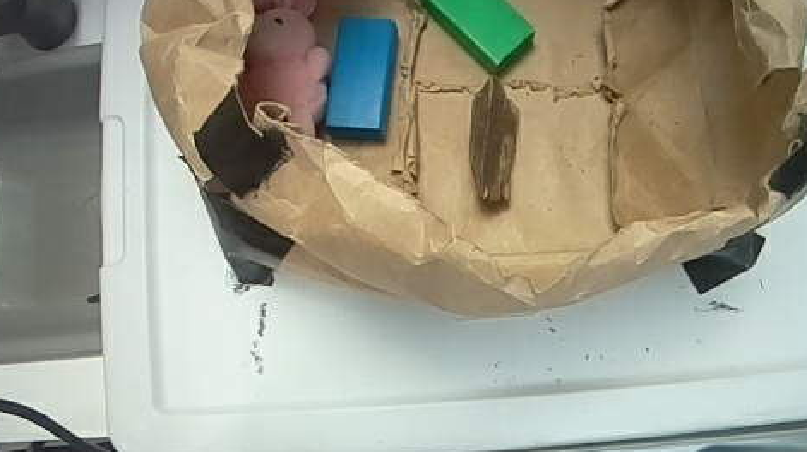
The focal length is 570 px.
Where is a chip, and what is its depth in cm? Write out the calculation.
Pixel: (490, 142)
Endpoints: (494, 77), (494, 208)
Apparent span = 208 - 77 = 131 px
True span ≈ 7.0 cm
Distance = focal length * true span / apparent span = 570 * 7.0 / 131 = 30.5 cm
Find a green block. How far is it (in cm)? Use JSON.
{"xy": [473, 11], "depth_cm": 29.2}
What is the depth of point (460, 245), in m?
0.170
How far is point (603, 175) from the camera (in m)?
0.297
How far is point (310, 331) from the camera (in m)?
0.297
